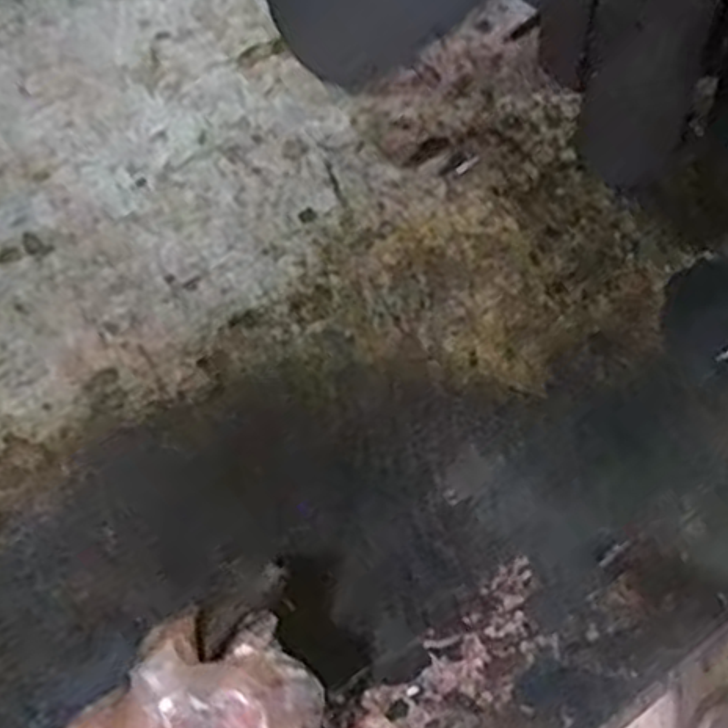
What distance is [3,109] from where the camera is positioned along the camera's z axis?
606 mm

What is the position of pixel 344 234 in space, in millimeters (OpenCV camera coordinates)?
(-8, -65, 547)

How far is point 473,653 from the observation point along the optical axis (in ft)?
1.345

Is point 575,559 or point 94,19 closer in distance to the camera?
point 575,559

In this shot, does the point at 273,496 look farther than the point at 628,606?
Yes

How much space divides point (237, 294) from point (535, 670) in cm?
23.8

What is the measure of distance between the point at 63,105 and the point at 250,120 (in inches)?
3.93

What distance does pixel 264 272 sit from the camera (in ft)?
1.749

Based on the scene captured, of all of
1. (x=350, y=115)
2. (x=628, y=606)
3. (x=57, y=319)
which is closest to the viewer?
(x=628, y=606)

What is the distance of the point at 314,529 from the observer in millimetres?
448

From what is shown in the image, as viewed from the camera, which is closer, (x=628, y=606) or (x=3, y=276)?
(x=628, y=606)

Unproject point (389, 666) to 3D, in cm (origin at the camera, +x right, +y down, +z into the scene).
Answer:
(1.1, 12.2, 40.9)

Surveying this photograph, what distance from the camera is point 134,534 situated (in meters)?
0.447

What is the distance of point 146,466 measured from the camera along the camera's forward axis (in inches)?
18.42

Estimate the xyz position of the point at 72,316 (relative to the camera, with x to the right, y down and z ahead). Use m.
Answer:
(-0.137, -0.021, 0.522)

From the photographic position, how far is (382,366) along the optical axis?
0.497 m

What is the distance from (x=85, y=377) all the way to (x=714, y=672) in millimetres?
630

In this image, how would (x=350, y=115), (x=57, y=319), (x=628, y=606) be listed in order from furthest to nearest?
(x=350, y=115), (x=57, y=319), (x=628, y=606)

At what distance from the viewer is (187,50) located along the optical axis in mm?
630

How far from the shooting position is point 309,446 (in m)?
0.474

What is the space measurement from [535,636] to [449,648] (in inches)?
1.42

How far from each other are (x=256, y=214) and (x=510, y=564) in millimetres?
235

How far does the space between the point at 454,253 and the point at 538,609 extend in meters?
0.199
